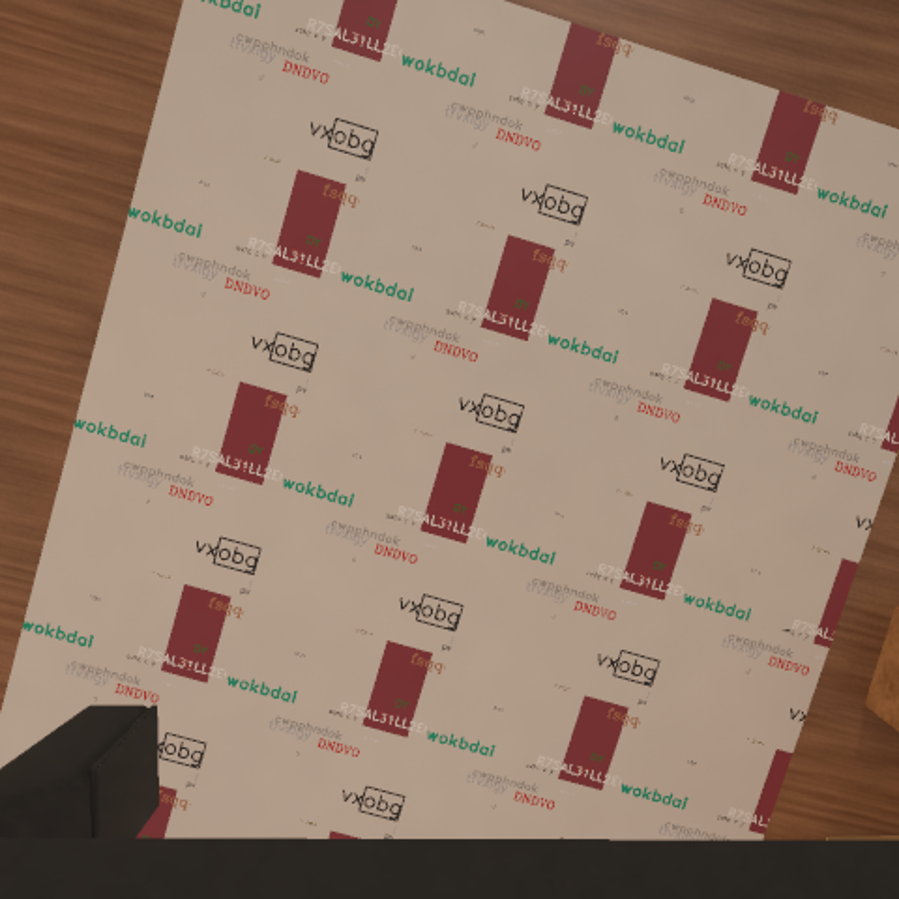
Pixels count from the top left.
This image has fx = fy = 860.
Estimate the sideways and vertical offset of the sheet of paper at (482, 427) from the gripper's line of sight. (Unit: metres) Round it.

Left 0.00 m, up 0.04 m.

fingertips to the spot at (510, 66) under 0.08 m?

No.

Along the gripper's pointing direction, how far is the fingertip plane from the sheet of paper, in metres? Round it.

0.11 m.

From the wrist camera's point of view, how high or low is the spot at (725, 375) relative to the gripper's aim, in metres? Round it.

Up 0.06 m.

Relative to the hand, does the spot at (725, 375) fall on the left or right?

Right.

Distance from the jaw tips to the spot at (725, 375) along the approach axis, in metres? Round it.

0.11 m.

